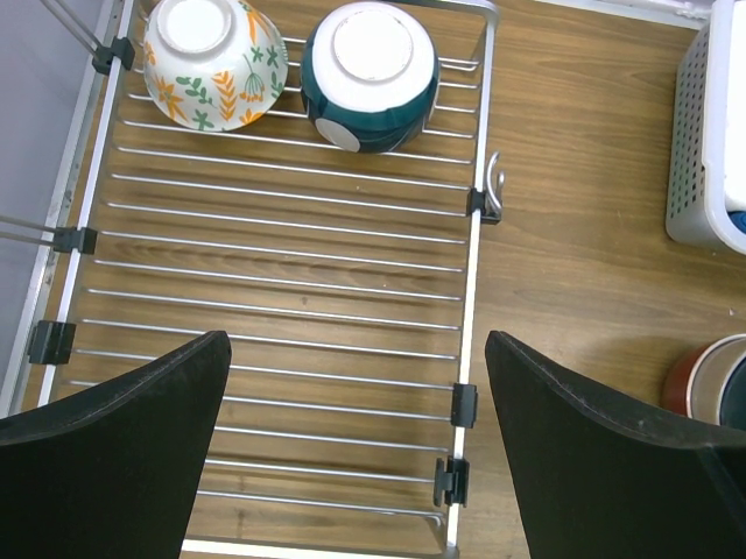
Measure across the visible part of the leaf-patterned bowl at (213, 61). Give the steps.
True span ≈ 11.1 cm
Opposite edges: (143, 66), (287, 66)
Span in pixels = 287 − 143 = 144 px
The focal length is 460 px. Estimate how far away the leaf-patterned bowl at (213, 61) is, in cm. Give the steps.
Depth = focal length × true span / span in pixels = 460 × 11.1 / 144 = 35.5 cm
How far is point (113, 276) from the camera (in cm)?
40.1
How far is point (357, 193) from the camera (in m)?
0.42
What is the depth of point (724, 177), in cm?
33.7
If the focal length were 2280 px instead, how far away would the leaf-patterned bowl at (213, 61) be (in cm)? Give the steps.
Depth = focal length × true span / span in pixels = 2280 × 11.1 / 144 = 175.8 cm
